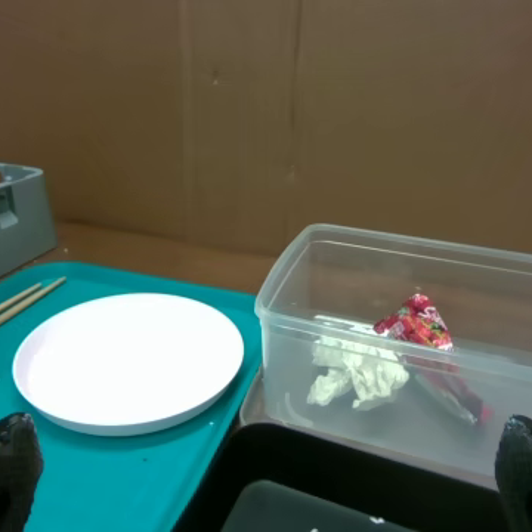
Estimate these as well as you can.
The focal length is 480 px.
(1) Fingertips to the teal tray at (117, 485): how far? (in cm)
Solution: Around 25.3 cm.
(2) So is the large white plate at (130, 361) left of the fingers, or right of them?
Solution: Left.
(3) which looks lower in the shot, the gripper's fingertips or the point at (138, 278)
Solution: The gripper's fingertips.
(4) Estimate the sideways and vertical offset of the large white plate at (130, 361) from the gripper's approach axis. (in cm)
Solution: Left 11.9 cm, then down 17.8 cm.
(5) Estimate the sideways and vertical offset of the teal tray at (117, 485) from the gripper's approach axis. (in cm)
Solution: Left 9.6 cm, then down 18.3 cm.
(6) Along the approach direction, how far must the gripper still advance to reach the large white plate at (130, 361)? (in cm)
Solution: Around 27.0 cm.
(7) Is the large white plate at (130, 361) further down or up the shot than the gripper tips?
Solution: Up.
